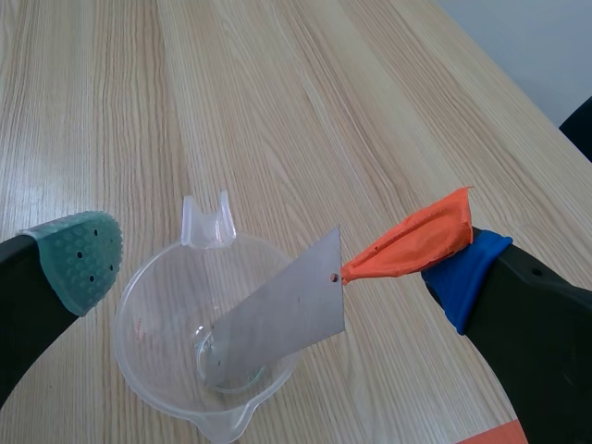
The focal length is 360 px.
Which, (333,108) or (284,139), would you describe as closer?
(284,139)

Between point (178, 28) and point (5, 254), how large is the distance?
461 millimetres

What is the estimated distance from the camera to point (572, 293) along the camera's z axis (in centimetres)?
6.3

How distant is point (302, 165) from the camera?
347 mm

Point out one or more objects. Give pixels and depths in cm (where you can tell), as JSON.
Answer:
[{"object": "orange strip", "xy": [416, 242], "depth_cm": 9.2}, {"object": "thin grey plate", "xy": [278, 319]}]

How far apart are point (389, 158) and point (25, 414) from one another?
0.344 metres

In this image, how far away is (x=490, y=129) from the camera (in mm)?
389

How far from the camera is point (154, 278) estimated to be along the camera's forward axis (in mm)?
193

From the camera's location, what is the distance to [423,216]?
0.304ft

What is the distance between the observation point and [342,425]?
0.229 m

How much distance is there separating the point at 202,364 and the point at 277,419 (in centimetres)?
6.1

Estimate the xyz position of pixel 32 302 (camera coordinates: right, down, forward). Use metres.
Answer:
(-0.059, 0.018, 0.078)

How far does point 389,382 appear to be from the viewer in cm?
24.4

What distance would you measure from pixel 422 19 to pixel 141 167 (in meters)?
0.430

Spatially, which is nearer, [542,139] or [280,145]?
[280,145]

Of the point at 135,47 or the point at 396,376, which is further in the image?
the point at 135,47

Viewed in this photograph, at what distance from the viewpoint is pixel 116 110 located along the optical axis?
14.42 inches

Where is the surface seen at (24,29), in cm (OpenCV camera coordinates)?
(-32.8, -22.6, 42.3)
